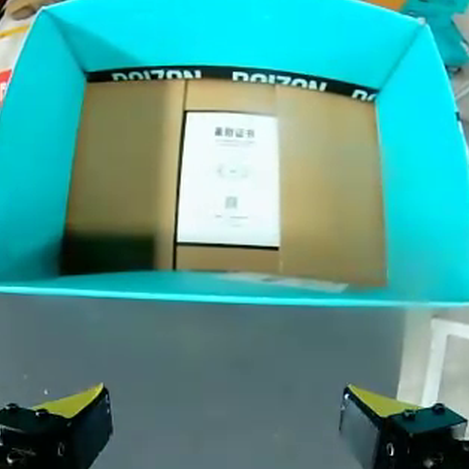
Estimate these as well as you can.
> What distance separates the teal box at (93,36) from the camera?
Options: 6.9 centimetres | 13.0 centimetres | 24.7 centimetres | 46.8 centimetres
24.7 centimetres
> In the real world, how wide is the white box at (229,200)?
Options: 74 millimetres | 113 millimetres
113 millimetres
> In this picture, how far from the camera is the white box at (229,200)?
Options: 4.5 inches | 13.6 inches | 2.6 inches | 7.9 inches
13.6 inches
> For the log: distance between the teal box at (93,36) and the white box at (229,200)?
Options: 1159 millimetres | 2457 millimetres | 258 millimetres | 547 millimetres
258 millimetres
